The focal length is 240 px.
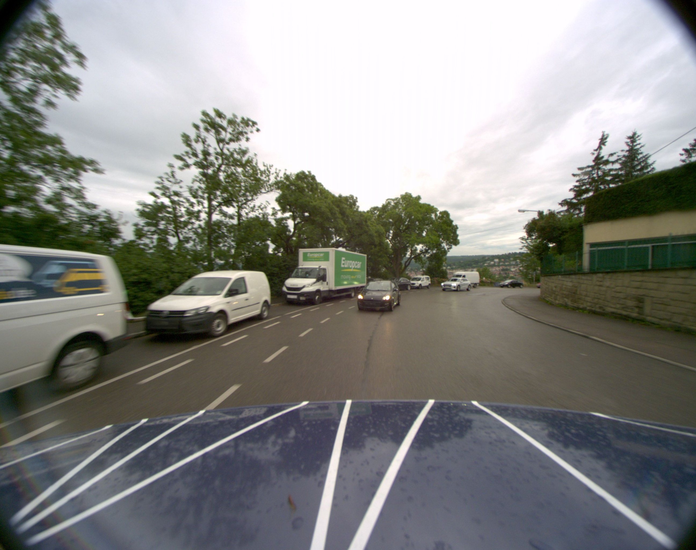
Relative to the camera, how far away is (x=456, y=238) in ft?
125

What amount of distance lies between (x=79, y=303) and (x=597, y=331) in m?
13.4

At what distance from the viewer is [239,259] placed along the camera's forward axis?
13.9 metres

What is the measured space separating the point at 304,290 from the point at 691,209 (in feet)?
52.2

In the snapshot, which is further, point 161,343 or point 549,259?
point 549,259

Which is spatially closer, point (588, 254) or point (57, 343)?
point (57, 343)

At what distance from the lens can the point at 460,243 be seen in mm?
39416

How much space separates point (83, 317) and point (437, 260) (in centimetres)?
4316

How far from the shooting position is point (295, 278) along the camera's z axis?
46.0 feet

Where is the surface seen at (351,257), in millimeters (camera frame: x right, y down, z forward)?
(181, -1401, 17363)

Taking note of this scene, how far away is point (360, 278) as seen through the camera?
62.5 feet

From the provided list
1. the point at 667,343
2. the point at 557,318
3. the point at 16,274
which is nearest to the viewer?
the point at 16,274

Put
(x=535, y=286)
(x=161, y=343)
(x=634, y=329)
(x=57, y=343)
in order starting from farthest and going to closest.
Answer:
(x=535, y=286) > (x=634, y=329) > (x=161, y=343) > (x=57, y=343)

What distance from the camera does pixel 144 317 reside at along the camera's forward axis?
596 cm

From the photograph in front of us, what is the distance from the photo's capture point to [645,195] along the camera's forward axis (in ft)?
34.2

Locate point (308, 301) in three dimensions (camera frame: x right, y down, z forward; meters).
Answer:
(-2.29, 1.34, 13.60)

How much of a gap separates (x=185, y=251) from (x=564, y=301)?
64.0 feet

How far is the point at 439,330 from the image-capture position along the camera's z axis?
8.52 meters

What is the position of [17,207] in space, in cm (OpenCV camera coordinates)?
(-862, -181, 635)

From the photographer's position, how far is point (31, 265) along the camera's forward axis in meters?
3.07

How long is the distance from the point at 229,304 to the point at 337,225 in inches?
427

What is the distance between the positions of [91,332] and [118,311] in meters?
0.56

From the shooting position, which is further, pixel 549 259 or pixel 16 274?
pixel 549 259
